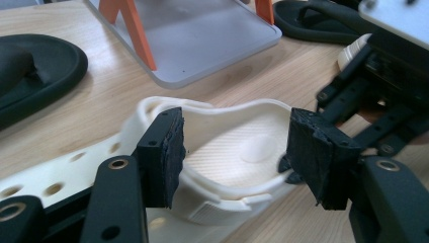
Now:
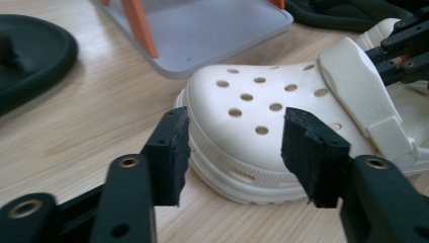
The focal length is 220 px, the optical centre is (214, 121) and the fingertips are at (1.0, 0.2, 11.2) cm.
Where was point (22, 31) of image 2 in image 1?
[40, 48]
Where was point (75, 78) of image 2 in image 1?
[84, 88]
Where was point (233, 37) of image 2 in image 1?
[225, 51]
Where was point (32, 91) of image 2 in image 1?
[48, 99]
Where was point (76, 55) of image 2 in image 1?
[86, 68]
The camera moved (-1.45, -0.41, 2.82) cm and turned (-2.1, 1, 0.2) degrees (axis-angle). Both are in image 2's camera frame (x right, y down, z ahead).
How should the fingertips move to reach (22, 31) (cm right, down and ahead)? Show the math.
In image 1: (40, 48)
Lens distortion: small
Corrected for the turn = (40, 48) rotated by (2.1, -1, -0.2) degrees = (31, 38)
Shift in x = 31 − 22 = 9 px, too small to triangulate
Depth ≈ 20.7 cm
Right of the camera = (x − centre x) × depth ÷ focal length = (22 − 214) × 20.7 ÷ 220 = -18.1 cm
Down from the camera = (y − centre y) × depth ÷ focal length = (31 − 121) × 20.7 ÷ 220 = -8.5 cm
Offset = (right, down, depth) − fingertips = (-18.1, -8.5, 20.7) − (1.0, 0.2, 11.2) = (-19.1, -8.7, 9.5) cm
Is that point where the fingertips would close? no
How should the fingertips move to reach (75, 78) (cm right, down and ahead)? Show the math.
In image 1: (84, 88)
Lens distortion: small
Corrected for the turn = (84, 88) rotated by (2.1, -1, -0.2) degrees = (78, 80)
Shift in x = 78 − 75 = 3 px, too small to triangulate
Depth ≈ 21.3 cm
Right of the camera = (x − centre x) × depth ÷ focal length = (75 − 214) × 21.3 ÷ 220 = -13.5 cm
Down from the camera = (y − centre y) × depth ÷ focal length = (78 − 121) × 21.3 ÷ 220 = -4.2 cm
Offset = (right, down, depth) − fingertips = (-13.5, -4.2, 21.3) − (1.0, 0.2, 11.2) = (-14.5, -4.4, 10.1) cm
Is that point where the fingertips would close? no
